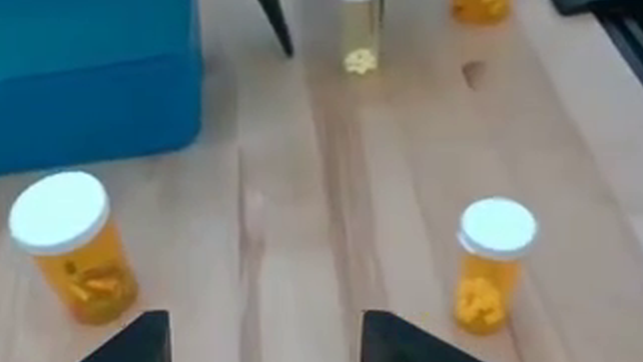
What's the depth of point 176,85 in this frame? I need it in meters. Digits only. 0.358
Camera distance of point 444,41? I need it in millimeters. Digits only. 452
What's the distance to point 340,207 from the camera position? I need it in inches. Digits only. 13.8
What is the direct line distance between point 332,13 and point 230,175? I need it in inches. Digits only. 6.9
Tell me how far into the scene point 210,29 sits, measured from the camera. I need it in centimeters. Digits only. 48.8
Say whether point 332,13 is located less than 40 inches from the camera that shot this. Yes.
